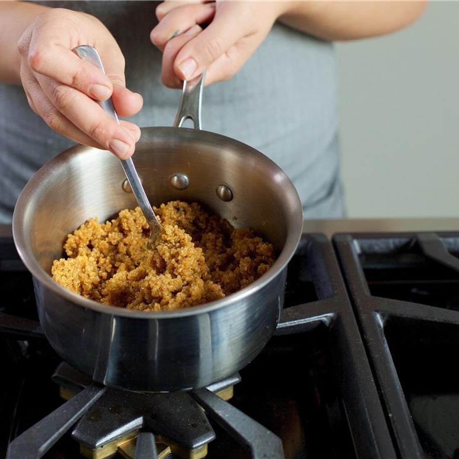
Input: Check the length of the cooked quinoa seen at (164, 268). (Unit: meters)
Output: roughly 0.137 m
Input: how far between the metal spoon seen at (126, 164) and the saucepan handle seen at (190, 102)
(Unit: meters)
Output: roughly 0.091 m
